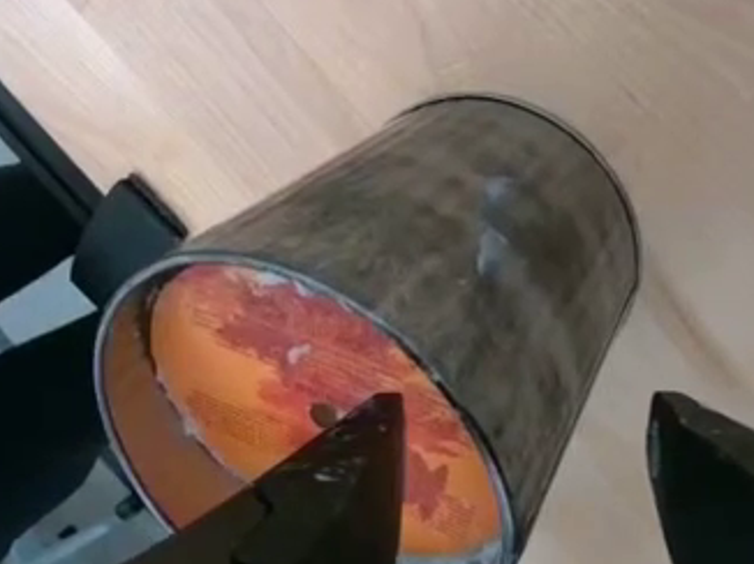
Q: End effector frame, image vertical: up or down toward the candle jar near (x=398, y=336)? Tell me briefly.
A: It's up.
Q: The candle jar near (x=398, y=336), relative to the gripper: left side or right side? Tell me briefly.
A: Left!
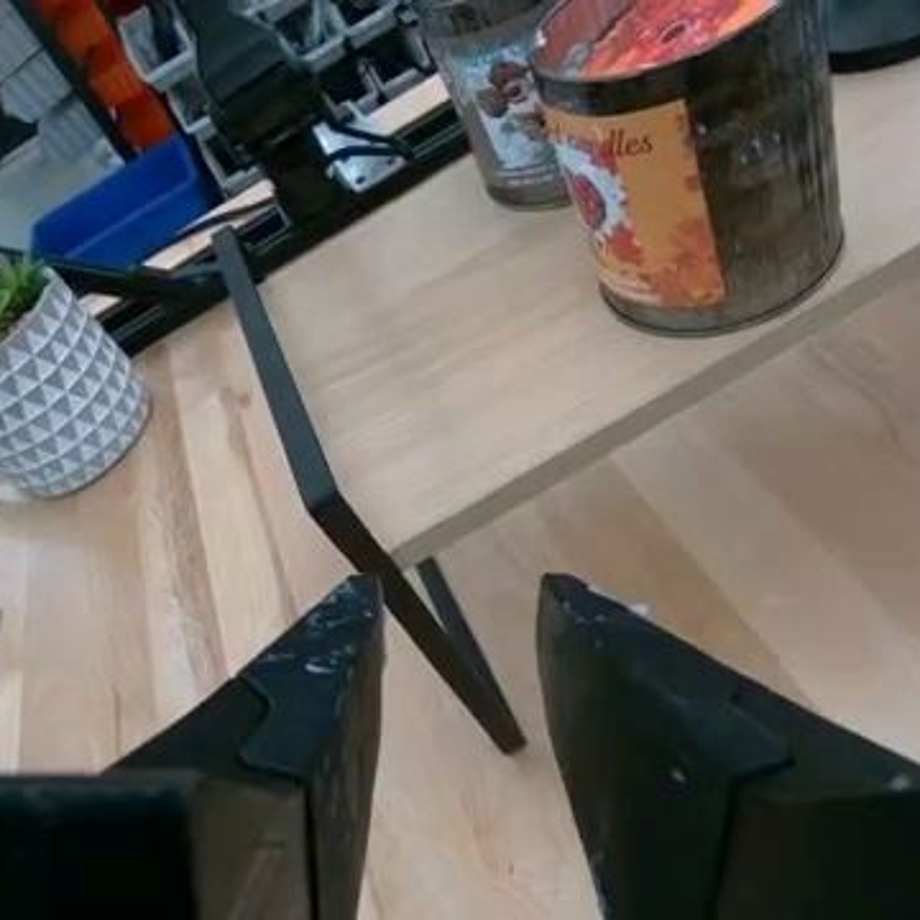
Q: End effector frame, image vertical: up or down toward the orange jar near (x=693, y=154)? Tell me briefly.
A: It's up.
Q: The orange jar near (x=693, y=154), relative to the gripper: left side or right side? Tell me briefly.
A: Right!
